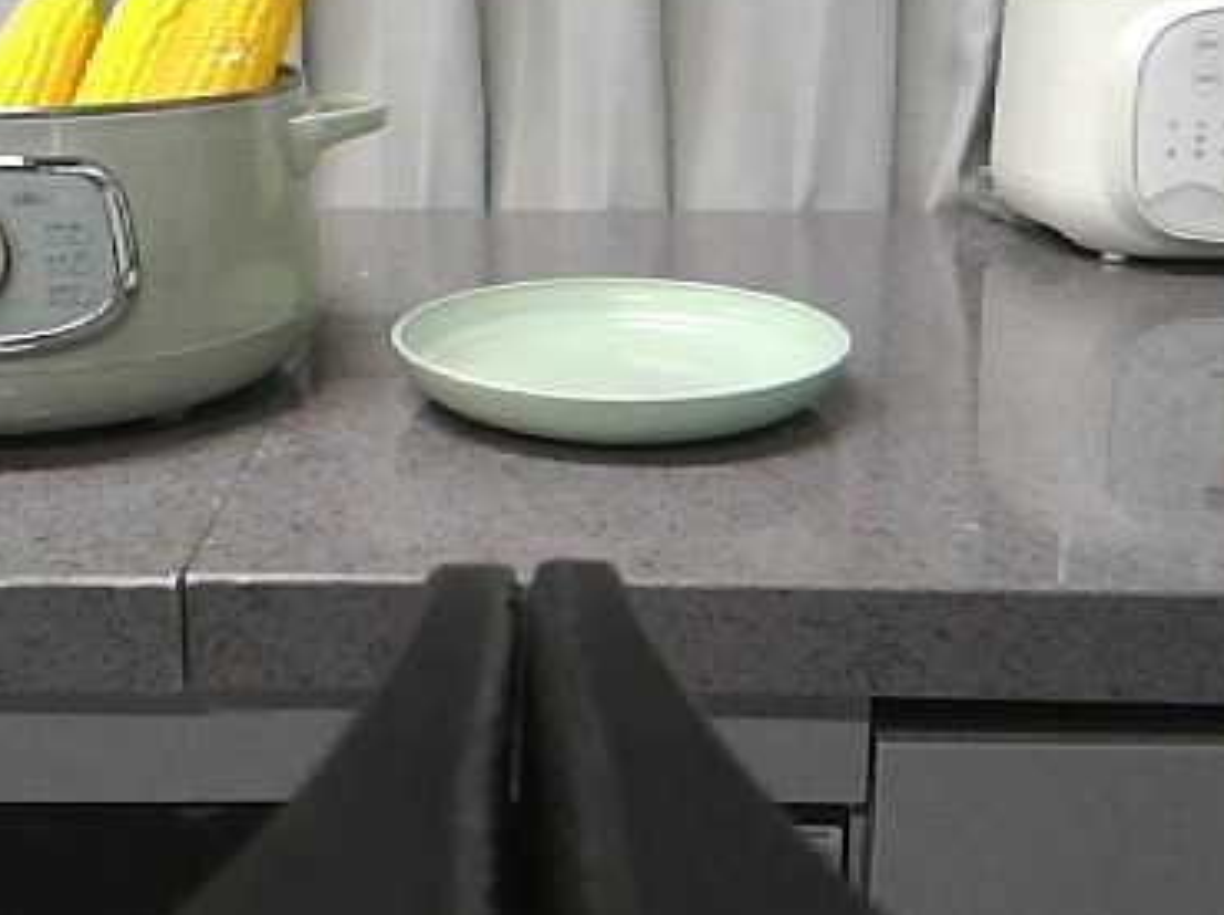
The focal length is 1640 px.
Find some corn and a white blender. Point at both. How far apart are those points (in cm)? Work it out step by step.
Corn: at (38, 51), depth ≈ 77.7 cm
White blender: at (1195, 107), depth ≈ 92.6 cm
Gap across the image ≈ 60.4 cm
Depth gap = 92.6 − 77.7 = 14.9 cm
Distance = √(gap across the image² + depth gap²) = √(60.4² + 14.9²) = 62.2 cm
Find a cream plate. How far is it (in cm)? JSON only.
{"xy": [612, 359], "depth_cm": 75.7}
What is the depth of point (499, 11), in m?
1.14
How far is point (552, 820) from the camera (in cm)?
9.3
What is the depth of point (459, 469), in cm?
63.8
